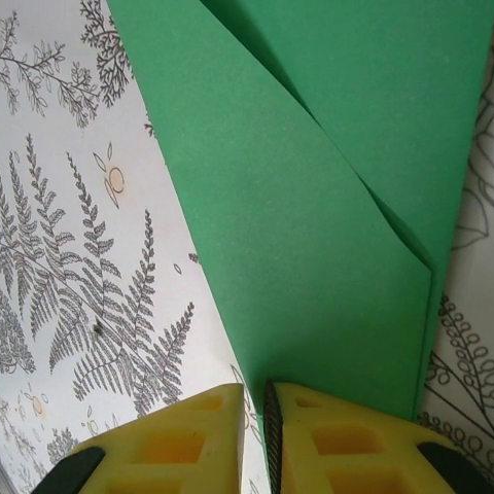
What is the green paper sheet located at (312, 120)'s position relative to the fingertips, in the tool frame? No need to be exact. Write numbers in words.
=> Right: one centimetre, up: six centimetres, forward: zero centimetres
